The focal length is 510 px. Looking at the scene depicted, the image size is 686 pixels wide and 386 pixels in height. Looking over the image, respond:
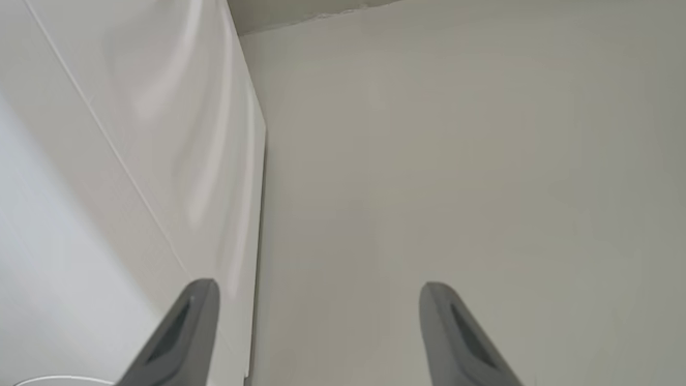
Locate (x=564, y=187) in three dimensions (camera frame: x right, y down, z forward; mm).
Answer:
(225, -5, 544)

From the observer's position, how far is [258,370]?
0.447m

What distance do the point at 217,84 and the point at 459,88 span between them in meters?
0.352

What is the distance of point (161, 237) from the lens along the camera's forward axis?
30.4 cm

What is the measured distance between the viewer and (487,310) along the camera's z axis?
1.492 ft

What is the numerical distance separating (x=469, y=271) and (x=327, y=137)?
0.275 metres

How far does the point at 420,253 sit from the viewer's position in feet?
1.686

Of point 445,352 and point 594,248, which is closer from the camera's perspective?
point 445,352

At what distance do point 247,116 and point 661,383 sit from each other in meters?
0.459

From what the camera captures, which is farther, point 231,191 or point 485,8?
point 485,8

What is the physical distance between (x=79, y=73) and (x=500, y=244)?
15.67 inches

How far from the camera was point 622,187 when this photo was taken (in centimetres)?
53.1

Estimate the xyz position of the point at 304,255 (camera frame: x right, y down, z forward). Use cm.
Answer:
(-4.1, 6.5, 53.6)

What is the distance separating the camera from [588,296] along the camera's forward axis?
44.9cm

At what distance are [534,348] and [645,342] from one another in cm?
8.3

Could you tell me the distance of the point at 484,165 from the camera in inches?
23.14

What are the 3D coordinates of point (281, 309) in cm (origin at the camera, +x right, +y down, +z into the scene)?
(-5.9, 11.3, 49.0)

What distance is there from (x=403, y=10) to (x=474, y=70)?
23.4 cm

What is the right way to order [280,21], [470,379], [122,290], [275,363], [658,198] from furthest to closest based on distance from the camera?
[280,21]
[658,198]
[275,363]
[122,290]
[470,379]

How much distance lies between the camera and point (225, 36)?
1.785 feet

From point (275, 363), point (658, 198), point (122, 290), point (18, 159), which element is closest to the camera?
point (18, 159)

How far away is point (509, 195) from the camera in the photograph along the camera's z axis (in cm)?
54.8

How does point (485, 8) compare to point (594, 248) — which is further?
point (485, 8)
